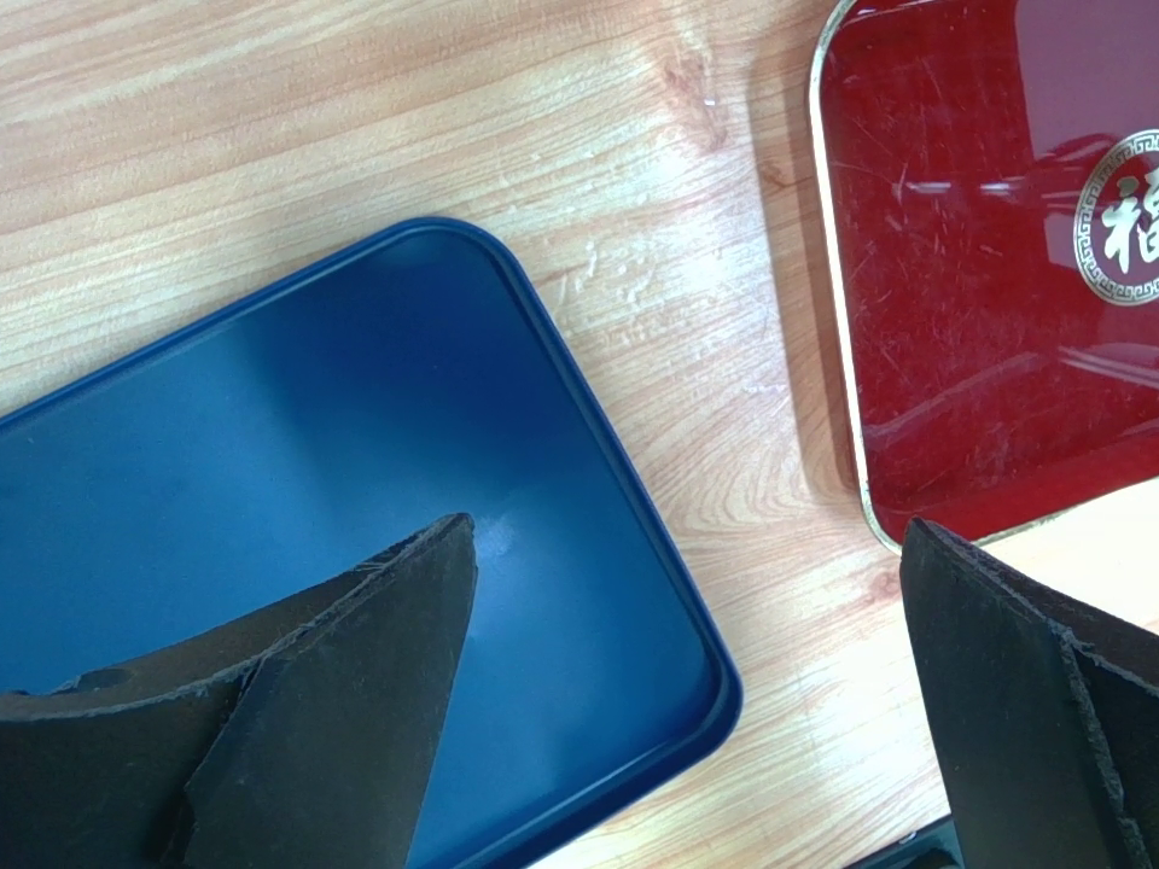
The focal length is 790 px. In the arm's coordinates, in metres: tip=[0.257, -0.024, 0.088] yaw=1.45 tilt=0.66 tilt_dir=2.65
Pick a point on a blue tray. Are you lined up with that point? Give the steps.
Blue tray: pixel (269, 472)
Going straight down, the gripper lands at: (612, 436)
Error right in the image ≈ -0.089 m
Error up in the image ≈ -0.005 m
Image right, in the arm's axes = (cos(yaw), sin(yaw)) = (cos(1.45), sin(1.45)) = (0.121, 0.993)
Image up, in the arm's axes = (-sin(yaw), cos(yaw)) = (-0.993, 0.121)
Move = error right × image right + error up × image up = -0.089 × (0.121, 0.993) + (-0.005) × (-0.993, 0.121) = (-0.006, -0.089) m
Goal = tip + move = (0.257, -0.024) + (-0.006, -0.089) = (0.251, -0.113) m
Length of the move = √((-0.006)² + (-0.089)²) = 0.089 m
Lined up (within 0.02 m)? 0.089 ≥ 0.02, so no
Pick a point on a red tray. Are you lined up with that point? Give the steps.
Red tray: pixel (996, 381)
Going straight down, the gripper lands at: (612, 436)
Error right in the image ≈ 0.129 m
Error up in the image ≈ 0.011 m
Image right, in the arm's axes = (cos(yaw), sin(yaw)) = (cos(1.45), sin(1.45)) = (0.121, 0.993)
Image up, in the arm's axes = (-sin(yaw), cos(yaw)) = (-0.993, 0.121)
Move = error right × image right + error up × image up = 0.129 × (0.121, 0.993) + 0.011 × (-0.993, 0.121) = (0.005, 0.129) m
Goal = tip + move = (0.257, -0.024) + (0.005, 0.129) = (0.262, 0.105) m
Length of the move = √(0.005² + 0.129²) = 0.129 m
Lined up (within 0.02 m)? 0.129 ≥ 0.02, so no
